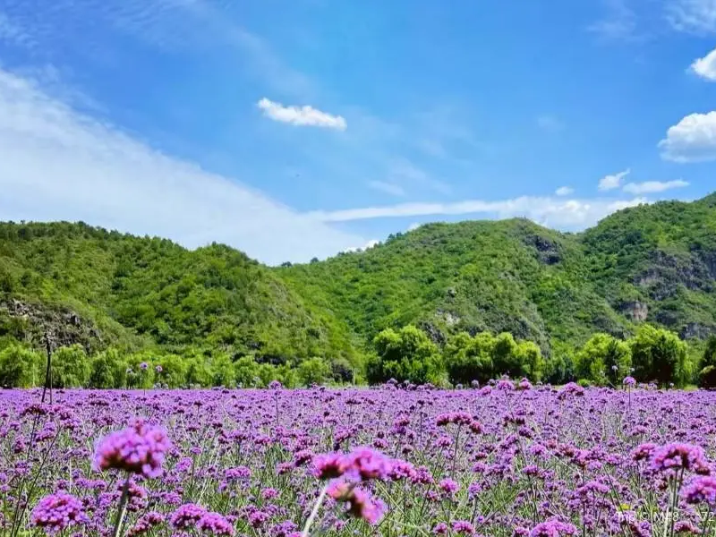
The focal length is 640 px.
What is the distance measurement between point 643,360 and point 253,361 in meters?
23.6

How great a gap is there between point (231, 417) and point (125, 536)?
5098 mm

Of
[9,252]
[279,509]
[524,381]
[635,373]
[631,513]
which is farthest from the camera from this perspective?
[9,252]

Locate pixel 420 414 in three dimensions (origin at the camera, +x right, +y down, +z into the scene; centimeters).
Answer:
(78, 184, 804)

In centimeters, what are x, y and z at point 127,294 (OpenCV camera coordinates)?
(-1772, 204, 4940)

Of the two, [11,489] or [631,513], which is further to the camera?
[11,489]

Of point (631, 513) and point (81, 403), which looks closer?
point (631, 513)

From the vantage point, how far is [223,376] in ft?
91.2

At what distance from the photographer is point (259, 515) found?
377cm

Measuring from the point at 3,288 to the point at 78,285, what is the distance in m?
11.3

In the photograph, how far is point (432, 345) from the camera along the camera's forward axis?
43139 mm

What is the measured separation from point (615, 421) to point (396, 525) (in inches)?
224

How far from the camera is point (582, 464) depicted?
432cm

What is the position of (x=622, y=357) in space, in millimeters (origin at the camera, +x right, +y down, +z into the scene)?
(15877, 5352, 38251)

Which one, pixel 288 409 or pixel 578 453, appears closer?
pixel 578 453

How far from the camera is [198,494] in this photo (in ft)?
17.0

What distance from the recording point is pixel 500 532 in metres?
4.86

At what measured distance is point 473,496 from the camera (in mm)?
4975

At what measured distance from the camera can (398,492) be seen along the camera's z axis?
5.06m

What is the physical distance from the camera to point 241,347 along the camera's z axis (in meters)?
41.6

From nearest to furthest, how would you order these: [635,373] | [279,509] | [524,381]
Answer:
1. [279,509]
2. [524,381]
3. [635,373]

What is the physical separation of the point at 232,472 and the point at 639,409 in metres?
7.09

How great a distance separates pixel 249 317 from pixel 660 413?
3940cm
